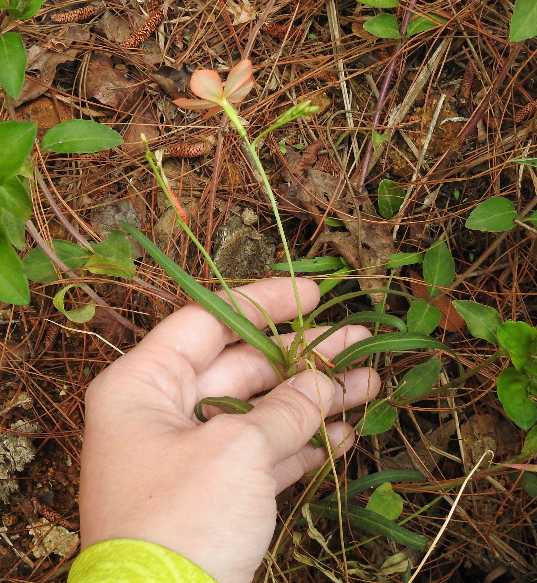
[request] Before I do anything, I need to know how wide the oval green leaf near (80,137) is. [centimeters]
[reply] 1.5 centimetres, roughly.
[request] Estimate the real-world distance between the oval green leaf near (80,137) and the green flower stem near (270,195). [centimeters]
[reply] My estimate is 9.1 centimetres.
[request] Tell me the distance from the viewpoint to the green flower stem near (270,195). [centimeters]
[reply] Roughly 26.2 centimetres from the viewpoint.
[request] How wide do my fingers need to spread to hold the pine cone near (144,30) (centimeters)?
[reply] Somewhere near 0.7 centimetres.
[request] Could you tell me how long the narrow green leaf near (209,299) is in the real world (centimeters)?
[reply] around 9.1 centimetres
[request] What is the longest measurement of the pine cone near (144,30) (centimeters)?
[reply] 2.8 centimetres, roughly.
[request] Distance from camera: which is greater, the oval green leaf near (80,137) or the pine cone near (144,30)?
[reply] The pine cone is further away.
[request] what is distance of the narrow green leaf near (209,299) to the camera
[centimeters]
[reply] I'd say 28.5 centimetres.
